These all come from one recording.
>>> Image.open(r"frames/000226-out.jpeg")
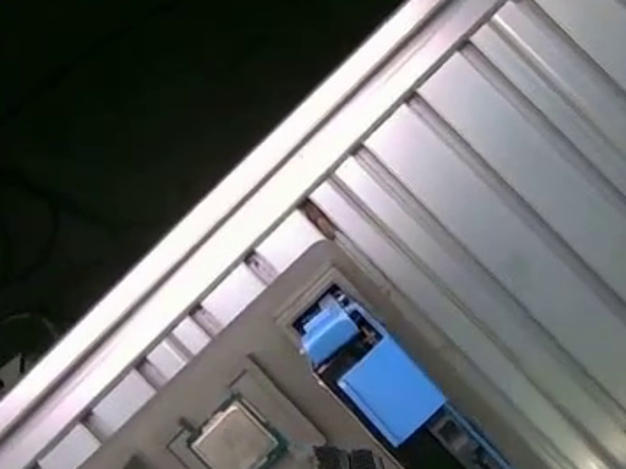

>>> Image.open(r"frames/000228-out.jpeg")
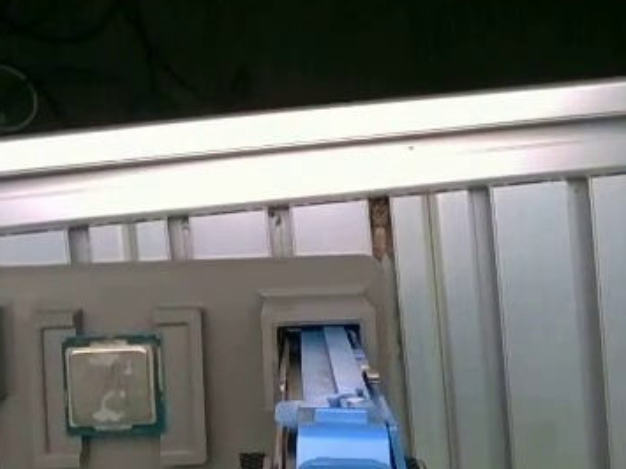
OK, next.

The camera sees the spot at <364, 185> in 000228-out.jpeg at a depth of 27.9 cm.
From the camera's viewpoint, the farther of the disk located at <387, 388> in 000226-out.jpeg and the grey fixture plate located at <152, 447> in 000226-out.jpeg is the grey fixture plate.
